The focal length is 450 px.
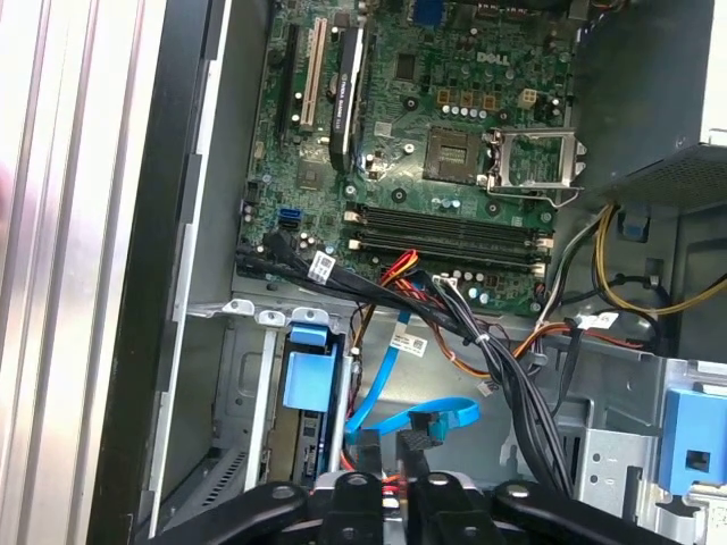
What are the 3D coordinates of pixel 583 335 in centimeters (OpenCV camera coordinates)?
(14.1, 3.7, 28.4)

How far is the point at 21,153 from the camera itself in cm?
37.3

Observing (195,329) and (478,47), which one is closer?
(195,329)

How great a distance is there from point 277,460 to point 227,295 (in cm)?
16.9

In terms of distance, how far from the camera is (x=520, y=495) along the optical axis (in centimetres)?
10.7

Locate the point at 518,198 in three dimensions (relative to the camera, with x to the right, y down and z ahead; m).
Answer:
(0.125, -0.063, 0.358)

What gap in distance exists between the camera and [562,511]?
10.1 centimetres

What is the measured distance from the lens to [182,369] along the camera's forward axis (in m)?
0.28

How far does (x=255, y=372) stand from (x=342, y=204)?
0.15 meters

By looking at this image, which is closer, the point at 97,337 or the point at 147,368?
the point at 147,368

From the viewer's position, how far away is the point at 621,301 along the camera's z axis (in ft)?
1.06

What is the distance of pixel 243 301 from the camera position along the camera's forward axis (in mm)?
212

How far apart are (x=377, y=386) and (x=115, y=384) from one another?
0.546ft

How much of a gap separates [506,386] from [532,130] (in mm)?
196

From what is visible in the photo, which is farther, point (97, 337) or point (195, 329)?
point (97, 337)

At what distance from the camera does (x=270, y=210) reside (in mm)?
355

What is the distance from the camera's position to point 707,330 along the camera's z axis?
0.32 m
